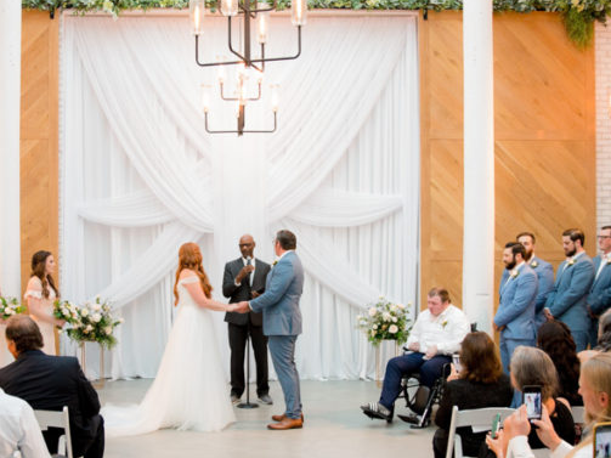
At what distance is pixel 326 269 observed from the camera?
11.8 m

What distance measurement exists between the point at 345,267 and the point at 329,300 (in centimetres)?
45

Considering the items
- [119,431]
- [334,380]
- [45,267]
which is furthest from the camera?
[334,380]

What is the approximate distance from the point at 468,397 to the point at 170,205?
6806mm

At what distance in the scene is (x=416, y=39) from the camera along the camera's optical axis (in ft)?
39.4

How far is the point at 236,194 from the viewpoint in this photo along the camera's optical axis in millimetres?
11688

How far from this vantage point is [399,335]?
9.81m

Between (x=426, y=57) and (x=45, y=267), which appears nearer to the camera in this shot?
(x=45, y=267)

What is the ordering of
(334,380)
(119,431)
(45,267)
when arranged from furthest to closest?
(334,380) → (45,267) → (119,431)

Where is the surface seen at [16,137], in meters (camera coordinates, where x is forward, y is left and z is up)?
(9.10, 2.73, 0.86)

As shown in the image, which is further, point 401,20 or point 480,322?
point 401,20

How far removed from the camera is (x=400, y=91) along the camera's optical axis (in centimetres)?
1203

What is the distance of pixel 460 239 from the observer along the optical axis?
38.4 feet

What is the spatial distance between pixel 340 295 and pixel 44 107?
4.21m

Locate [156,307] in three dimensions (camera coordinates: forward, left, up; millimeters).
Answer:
(11791, 1823, -963)

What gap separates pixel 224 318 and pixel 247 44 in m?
4.85

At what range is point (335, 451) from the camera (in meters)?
7.55

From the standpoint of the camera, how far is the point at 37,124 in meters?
11.5

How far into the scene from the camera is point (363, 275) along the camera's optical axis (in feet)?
39.4

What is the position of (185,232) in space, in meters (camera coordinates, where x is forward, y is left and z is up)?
(11.79, 1.46, -0.04)

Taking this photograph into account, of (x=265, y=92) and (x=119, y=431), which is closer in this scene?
(x=119, y=431)

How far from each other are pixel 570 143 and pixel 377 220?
245 centimetres

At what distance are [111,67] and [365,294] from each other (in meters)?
4.13
